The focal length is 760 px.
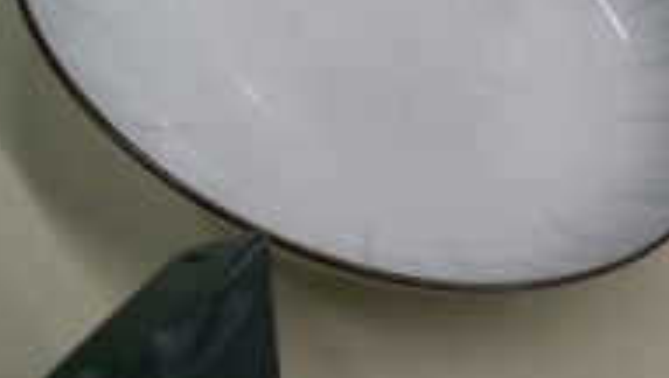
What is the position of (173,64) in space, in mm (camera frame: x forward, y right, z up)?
(202, -38, 30)

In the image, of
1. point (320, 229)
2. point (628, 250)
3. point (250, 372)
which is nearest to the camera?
point (250, 372)

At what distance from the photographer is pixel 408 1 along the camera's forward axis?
0.231 metres

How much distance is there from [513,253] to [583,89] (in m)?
0.068

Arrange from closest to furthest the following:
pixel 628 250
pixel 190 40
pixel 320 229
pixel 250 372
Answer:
pixel 250 372
pixel 628 250
pixel 320 229
pixel 190 40

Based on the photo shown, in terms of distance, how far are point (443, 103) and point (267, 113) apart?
48 mm

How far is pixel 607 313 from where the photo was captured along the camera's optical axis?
0.616 ft

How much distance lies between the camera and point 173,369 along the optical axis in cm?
7.4

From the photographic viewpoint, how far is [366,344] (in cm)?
17.3

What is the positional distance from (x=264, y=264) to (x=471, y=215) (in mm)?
105

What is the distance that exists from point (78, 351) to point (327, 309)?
10.6cm

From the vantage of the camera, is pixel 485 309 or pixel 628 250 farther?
pixel 485 309

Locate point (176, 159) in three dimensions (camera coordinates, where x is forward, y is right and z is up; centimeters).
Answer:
(18.4, -3.4, 0.6)

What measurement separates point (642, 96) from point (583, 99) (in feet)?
0.058

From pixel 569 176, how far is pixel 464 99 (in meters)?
0.037

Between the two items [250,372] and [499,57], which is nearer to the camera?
[250,372]

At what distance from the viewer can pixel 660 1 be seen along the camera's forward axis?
0.224 m

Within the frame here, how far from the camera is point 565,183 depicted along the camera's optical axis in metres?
0.200

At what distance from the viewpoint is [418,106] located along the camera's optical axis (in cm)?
21.1

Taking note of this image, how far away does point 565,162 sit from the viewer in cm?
20.5

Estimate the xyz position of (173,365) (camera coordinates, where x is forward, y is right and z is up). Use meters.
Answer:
(0.074, -0.015, -0.017)

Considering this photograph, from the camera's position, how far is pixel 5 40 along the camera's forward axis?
201 mm

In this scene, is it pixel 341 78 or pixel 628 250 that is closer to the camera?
pixel 628 250
